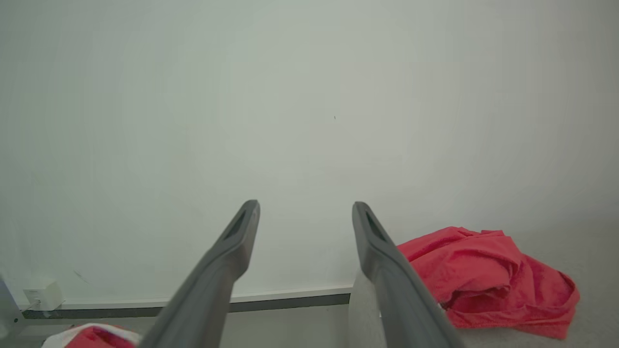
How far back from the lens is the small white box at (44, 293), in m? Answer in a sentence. Looking through the camera, the small white box at (44, 293) is about 0.730 m away.
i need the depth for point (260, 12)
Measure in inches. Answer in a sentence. The estimated depth of point (260, 12) from the camera is 21.2 in.
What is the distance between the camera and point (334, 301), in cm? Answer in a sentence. The estimated depth of point (334, 301) from the camera is 78.2 cm.
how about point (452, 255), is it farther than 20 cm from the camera Yes.
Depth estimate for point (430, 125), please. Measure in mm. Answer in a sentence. Point (430, 125) lies at roughly 611 mm from the camera.
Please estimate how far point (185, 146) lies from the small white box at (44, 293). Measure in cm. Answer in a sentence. The distance from point (185, 146) to the small white box at (44, 293) is 71.1 cm.
